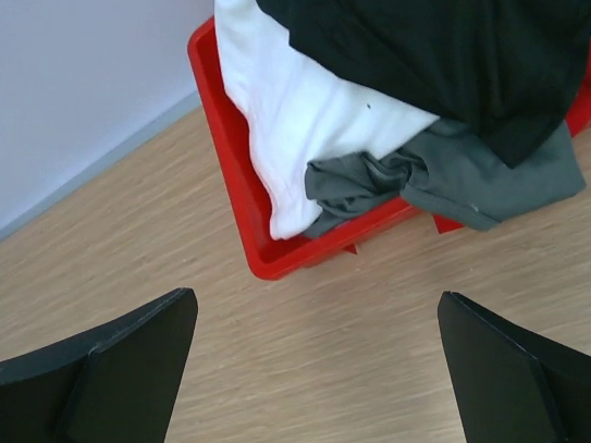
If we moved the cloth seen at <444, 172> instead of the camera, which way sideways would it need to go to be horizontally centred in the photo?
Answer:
Left
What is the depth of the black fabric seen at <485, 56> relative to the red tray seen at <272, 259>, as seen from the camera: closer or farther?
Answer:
Closer
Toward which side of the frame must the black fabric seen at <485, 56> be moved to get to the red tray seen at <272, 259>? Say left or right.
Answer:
Left
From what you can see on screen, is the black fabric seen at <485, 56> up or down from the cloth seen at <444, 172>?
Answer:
Up
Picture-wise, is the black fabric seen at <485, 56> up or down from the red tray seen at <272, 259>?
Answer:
Up
